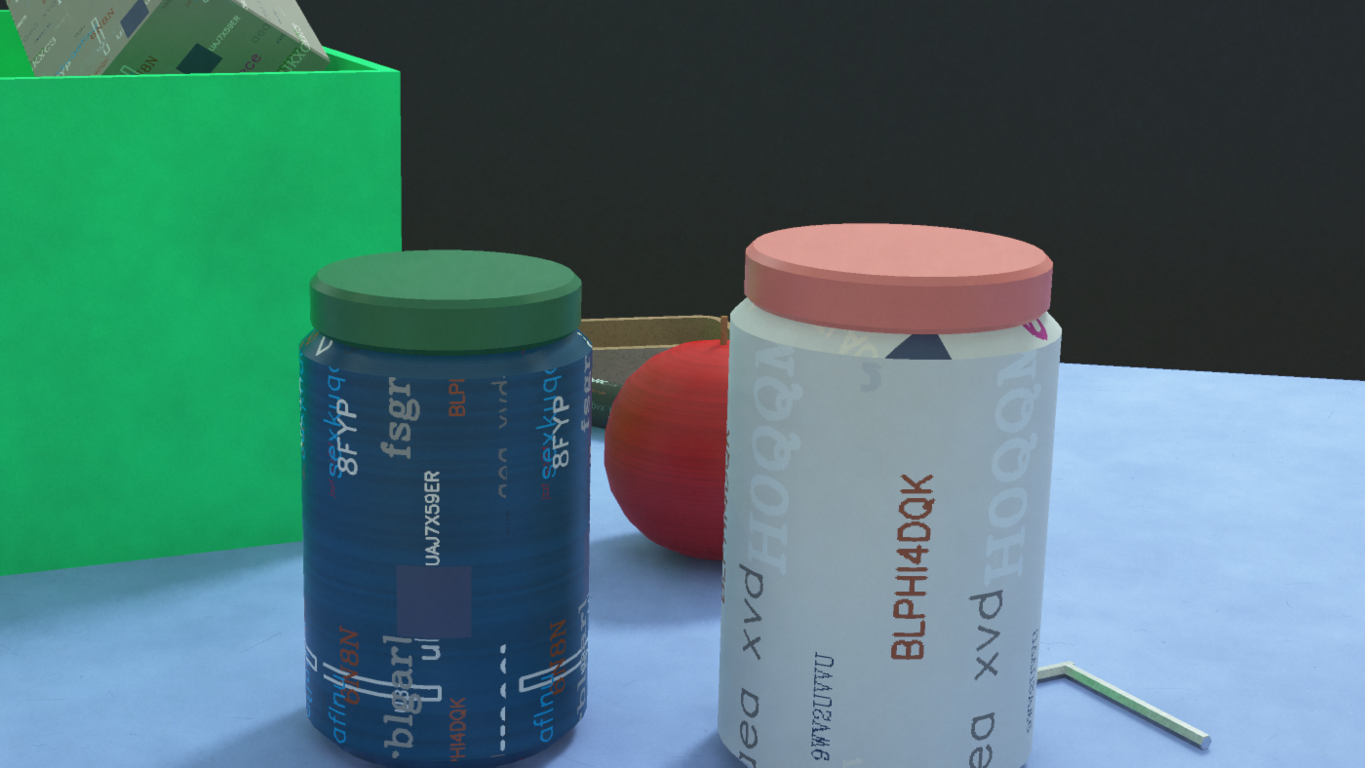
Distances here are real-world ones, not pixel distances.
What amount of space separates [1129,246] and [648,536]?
558 millimetres

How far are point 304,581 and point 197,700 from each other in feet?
0.207

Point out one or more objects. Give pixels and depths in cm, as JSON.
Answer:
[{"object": "jar", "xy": [886, 498], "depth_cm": 53.0}]

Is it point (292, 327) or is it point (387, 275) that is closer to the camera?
point (387, 275)

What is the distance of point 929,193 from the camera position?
1.222 m

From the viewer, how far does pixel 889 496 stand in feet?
1.737

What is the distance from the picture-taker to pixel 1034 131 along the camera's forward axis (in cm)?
120.4

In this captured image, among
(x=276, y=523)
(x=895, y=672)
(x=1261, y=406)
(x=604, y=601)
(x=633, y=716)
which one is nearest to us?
(x=895, y=672)

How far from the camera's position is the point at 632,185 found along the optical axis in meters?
1.248

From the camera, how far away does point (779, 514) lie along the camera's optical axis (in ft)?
1.784

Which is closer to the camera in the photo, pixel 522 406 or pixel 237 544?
pixel 522 406

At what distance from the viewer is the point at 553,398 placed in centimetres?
55.6

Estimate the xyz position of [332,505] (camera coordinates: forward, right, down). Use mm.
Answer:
(559, -94, 33)

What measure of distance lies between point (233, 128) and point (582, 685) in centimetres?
24.7

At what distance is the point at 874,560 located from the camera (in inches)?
21.03

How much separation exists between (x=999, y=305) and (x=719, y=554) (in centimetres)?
23.0

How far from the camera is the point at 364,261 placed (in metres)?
0.587

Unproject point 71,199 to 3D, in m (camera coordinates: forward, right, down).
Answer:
(0.697, -0.205, -0.062)
